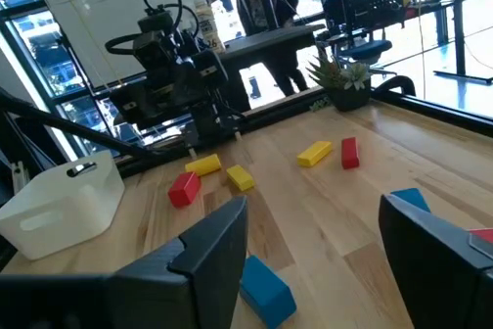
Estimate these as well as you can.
Q1. What move in the plane at right angles to the fingers makes the tool tip face the blue block at [265, 291] head-on?
A1. left 0.029 metres / down 0.148 metres

Q2. how much do we shift the wrist sideways to center the fingers on the red block at [185, 188]
A2. left 0.172 metres

